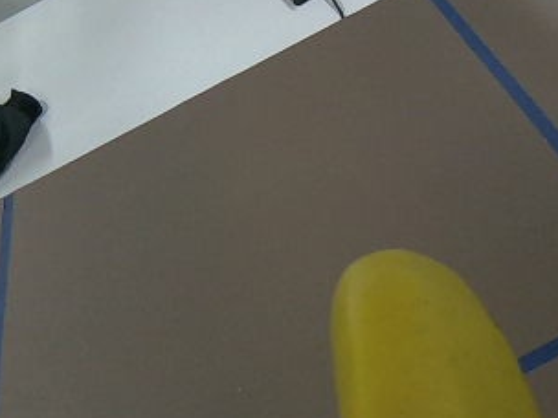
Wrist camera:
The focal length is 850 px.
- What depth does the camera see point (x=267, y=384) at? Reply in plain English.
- Measured from the camera, point (x=267, y=384) is 20 inches away.
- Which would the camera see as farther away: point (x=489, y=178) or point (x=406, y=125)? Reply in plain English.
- In terms of distance to the camera, between point (x=489, y=178) and point (x=406, y=125) the larger belongs to point (x=406, y=125).
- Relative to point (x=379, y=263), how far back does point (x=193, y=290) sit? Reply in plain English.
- The distance from the camera to point (x=193, y=290) minus the distance to point (x=379, y=263) comes out to 17 inches.
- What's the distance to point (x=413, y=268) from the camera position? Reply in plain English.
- Point (x=413, y=268) appears at a camera distance of 7 inches.
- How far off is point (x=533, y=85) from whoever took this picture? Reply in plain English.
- Seen from the camera, point (x=533, y=85) lies at a depth of 22 inches.
